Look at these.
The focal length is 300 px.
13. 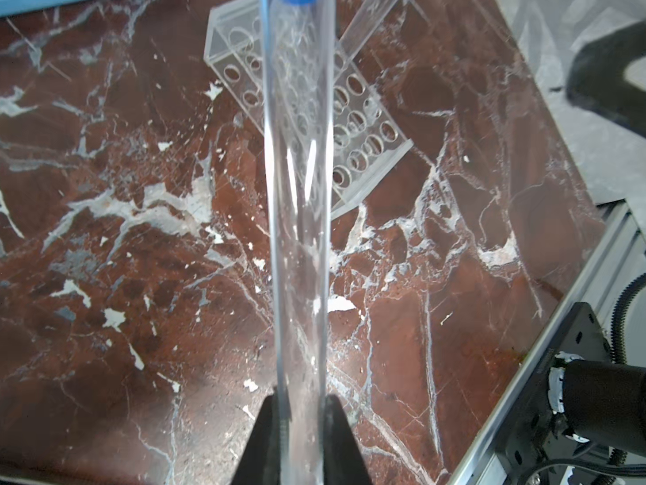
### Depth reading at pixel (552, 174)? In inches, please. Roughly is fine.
15

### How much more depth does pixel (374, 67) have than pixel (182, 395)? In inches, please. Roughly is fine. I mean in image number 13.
4

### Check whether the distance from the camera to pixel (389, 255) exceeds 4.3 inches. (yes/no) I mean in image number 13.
yes

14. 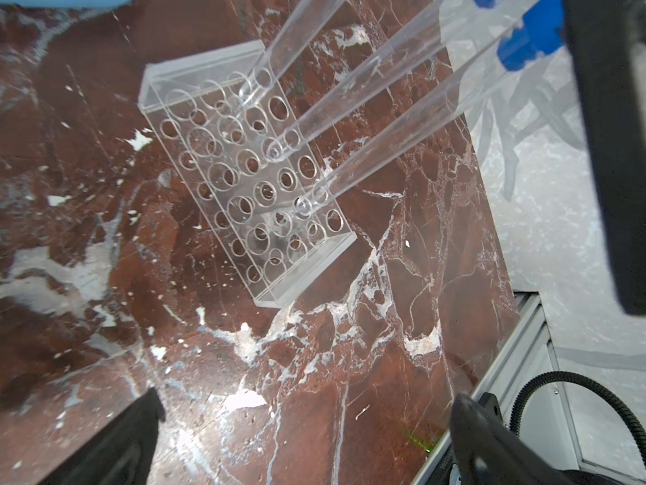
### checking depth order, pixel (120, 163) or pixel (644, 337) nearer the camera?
pixel (120, 163)

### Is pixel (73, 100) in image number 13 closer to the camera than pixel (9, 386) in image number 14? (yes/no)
no

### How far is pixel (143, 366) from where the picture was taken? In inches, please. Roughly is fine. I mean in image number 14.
6

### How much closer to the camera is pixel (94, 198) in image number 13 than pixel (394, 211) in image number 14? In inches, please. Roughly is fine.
6

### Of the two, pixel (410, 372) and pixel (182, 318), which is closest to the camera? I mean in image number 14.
pixel (182, 318)

